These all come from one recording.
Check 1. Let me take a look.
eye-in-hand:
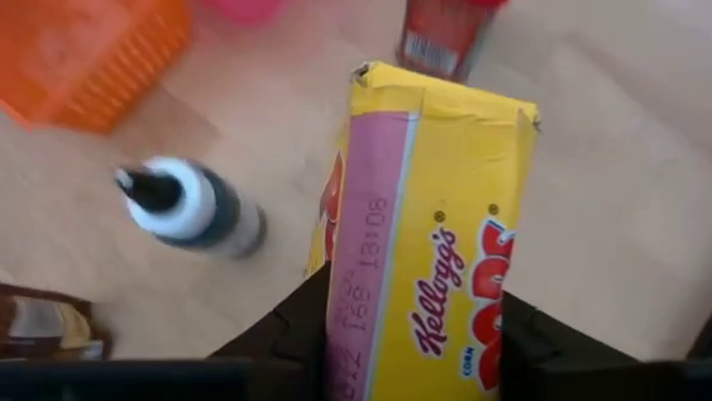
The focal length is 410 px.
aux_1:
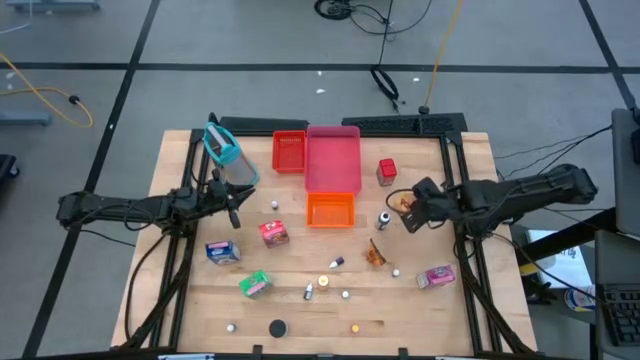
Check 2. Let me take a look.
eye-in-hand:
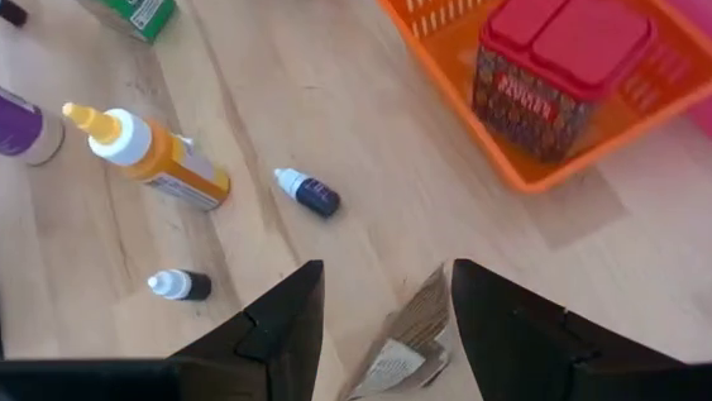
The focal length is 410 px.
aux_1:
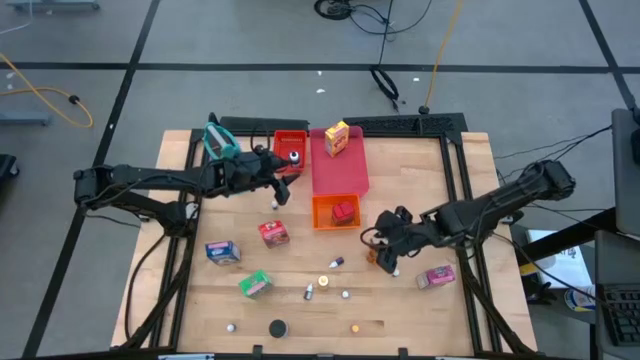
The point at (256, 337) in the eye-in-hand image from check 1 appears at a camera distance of 0.06m.
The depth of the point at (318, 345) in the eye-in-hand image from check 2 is 0.09m.
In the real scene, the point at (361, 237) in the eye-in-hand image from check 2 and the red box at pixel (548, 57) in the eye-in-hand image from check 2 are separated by 0.14m, point to point.
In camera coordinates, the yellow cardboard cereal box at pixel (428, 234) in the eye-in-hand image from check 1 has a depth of 0.07m.
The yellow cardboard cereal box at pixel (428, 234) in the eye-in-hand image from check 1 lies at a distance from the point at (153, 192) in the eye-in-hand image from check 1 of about 0.12m.
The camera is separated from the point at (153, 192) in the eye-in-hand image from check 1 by 0.15m.
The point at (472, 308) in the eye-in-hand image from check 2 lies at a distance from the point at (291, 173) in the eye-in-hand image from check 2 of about 0.19m.
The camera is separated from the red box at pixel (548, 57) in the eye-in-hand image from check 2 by 0.18m.
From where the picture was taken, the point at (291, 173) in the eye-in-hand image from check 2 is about 0.27m away.
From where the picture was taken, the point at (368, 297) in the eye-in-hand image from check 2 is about 0.25m away.
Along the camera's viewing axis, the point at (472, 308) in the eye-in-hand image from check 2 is 0.09m out.
